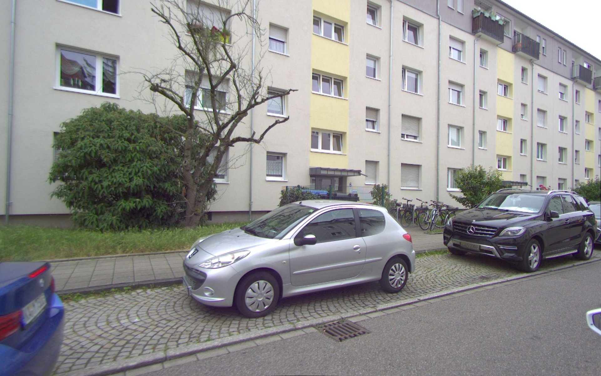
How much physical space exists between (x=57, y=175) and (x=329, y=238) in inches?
322

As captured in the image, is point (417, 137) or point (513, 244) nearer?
point (513, 244)

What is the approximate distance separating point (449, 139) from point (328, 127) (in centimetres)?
996

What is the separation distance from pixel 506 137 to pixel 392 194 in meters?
12.9

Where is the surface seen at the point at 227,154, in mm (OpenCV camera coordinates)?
(-3103, -1414, 12718)

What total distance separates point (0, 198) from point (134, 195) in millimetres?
4652

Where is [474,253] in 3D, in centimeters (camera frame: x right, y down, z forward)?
(452, 158, 811)

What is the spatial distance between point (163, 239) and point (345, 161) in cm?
1054

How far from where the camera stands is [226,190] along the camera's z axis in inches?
500

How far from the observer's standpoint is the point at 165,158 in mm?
8903

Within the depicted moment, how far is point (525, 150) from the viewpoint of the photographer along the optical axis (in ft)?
82.5

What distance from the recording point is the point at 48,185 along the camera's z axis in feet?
32.2

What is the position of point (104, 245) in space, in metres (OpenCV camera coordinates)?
(-4.19, 1.12, 6.52)

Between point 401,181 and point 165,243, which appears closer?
point 165,243

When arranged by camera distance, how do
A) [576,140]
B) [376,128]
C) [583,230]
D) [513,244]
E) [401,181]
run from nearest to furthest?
[513,244] < [583,230] < [376,128] < [401,181] < [576,140]

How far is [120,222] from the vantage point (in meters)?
8.08

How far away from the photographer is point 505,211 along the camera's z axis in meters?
7.29

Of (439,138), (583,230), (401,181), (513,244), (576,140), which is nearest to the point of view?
(513,244)

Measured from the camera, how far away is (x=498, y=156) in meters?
23.7

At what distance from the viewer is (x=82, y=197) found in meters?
8.10

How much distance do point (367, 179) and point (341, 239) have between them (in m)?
12.6

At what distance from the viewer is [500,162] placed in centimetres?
2394

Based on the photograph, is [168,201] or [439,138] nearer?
[168,201]
